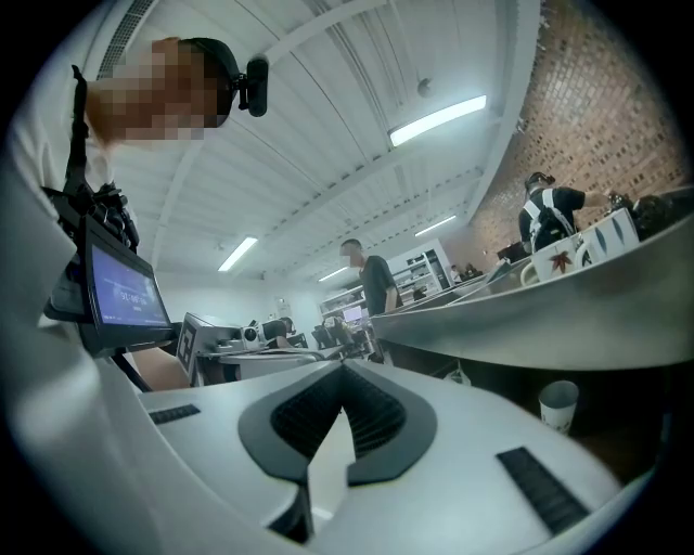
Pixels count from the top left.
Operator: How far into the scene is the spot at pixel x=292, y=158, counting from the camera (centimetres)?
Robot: 142.1 centimetres or so.
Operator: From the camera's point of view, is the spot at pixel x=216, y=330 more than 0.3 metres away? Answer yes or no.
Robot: No
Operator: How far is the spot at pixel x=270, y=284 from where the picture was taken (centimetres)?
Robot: 370.4 centimetres, roughly.
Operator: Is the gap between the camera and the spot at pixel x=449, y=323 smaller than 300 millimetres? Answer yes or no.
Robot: Yes
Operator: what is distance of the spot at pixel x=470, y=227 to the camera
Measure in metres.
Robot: It's 3.154 metres away.
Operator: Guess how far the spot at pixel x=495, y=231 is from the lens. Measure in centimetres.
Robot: Around 236.2 centimetres.
